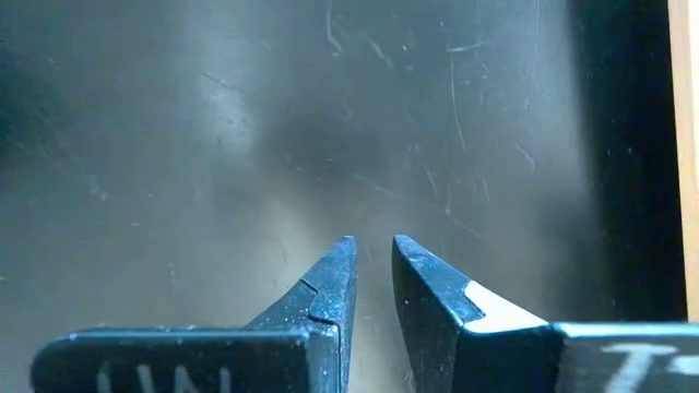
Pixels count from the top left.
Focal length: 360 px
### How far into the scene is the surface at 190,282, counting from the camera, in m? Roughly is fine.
0.23 meters

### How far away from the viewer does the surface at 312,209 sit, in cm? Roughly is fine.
24 centimeters

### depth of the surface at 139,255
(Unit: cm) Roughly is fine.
22 centimeters

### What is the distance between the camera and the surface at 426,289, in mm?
72 millimeters

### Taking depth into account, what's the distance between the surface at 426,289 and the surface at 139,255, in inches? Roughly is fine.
8 inches

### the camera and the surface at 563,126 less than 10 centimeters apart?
No

